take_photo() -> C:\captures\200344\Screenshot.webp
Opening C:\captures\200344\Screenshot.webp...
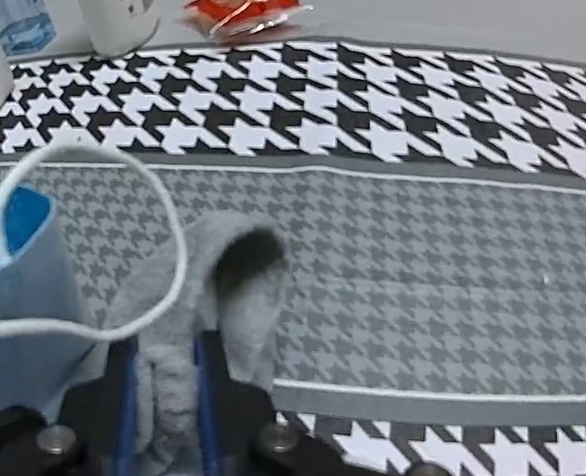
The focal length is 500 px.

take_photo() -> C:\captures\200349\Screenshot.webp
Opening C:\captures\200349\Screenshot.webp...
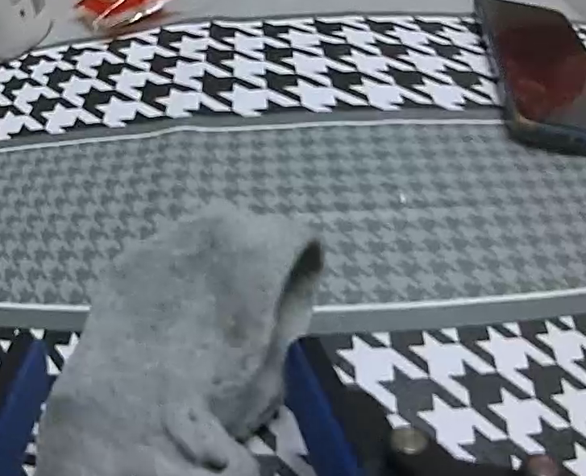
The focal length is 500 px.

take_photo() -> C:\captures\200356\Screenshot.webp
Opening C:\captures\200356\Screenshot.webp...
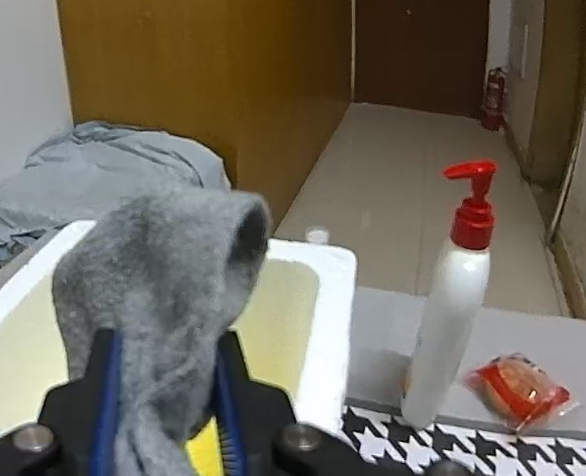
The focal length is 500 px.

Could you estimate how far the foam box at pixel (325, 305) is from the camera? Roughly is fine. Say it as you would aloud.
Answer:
Nine inches.
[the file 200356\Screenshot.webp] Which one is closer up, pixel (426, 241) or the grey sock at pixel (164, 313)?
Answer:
The grey sock at pixel (164, 313).
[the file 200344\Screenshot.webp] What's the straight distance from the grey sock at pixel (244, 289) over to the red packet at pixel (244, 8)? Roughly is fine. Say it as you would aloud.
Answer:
Nine inches.
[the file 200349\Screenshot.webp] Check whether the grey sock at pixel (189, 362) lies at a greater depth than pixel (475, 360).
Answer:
No.
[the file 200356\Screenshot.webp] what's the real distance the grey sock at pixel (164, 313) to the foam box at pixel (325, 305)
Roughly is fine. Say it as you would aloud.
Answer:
Five inches.
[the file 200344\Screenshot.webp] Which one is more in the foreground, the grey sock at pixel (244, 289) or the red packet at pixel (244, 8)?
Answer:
The grey sock.
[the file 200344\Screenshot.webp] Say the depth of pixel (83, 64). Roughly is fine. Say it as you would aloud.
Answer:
Thirteen inches.
